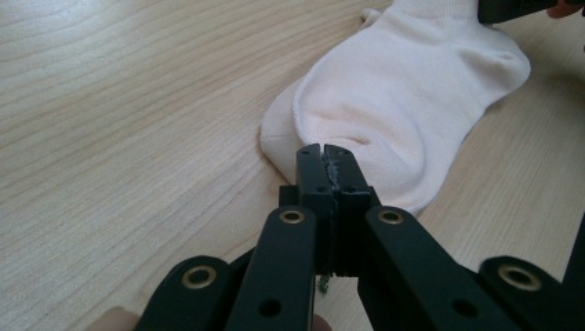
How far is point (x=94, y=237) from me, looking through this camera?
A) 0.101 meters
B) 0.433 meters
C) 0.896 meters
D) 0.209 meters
A
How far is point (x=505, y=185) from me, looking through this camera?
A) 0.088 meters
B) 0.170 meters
B
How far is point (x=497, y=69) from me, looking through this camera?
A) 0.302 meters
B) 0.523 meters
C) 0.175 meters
C
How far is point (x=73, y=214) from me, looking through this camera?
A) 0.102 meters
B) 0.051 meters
A
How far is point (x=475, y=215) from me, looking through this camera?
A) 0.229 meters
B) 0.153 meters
B
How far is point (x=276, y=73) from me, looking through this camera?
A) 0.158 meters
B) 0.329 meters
A
